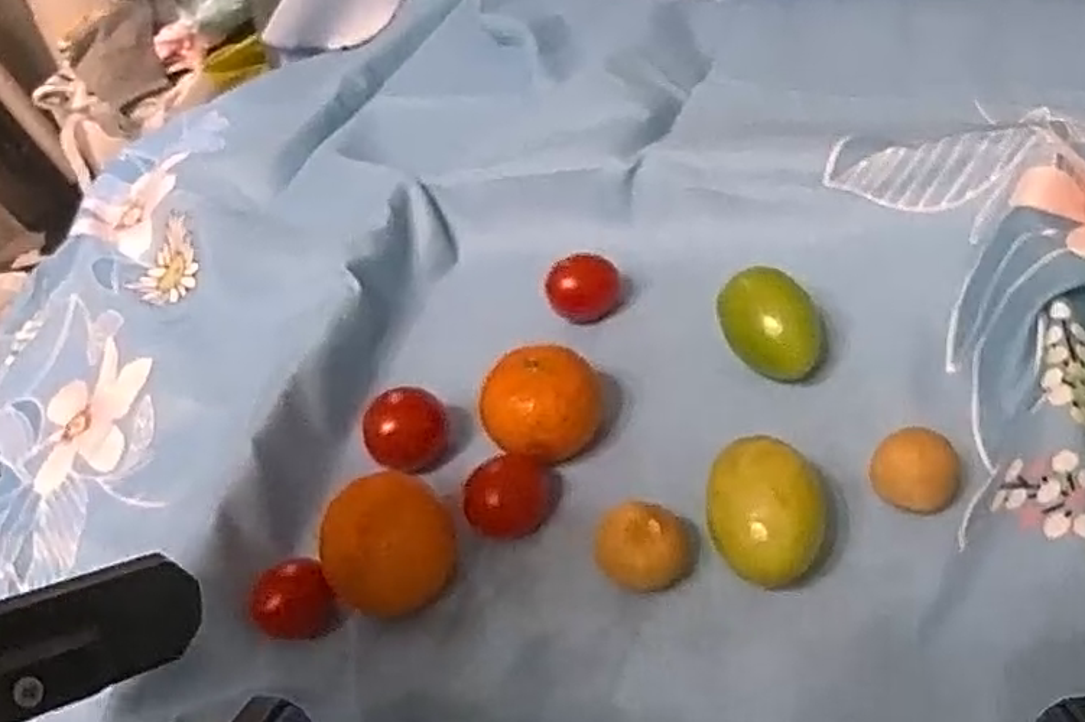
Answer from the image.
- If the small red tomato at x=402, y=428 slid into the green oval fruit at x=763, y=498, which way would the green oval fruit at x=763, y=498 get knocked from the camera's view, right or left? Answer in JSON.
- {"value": "right"}
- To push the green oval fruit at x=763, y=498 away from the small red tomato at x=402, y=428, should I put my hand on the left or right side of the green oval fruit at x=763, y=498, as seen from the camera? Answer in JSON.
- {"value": "left"}
